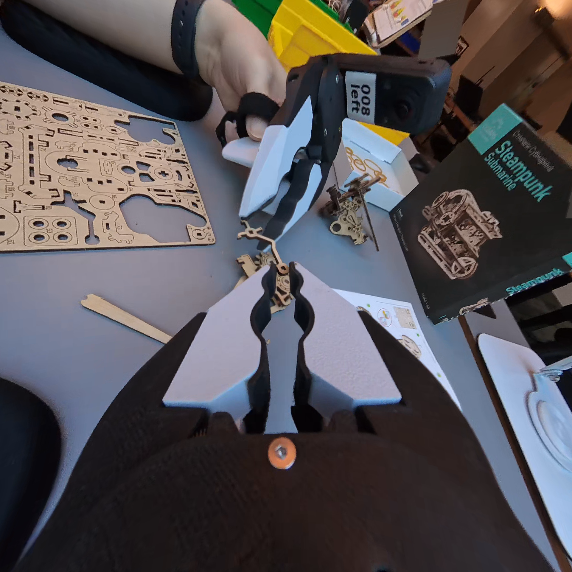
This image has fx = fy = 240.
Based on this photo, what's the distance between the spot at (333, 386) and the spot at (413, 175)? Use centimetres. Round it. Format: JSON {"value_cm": 51}
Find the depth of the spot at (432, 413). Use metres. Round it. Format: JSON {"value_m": 0.06}
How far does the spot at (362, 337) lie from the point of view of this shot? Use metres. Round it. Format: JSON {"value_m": 0.08}
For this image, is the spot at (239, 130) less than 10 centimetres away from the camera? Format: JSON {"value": false}
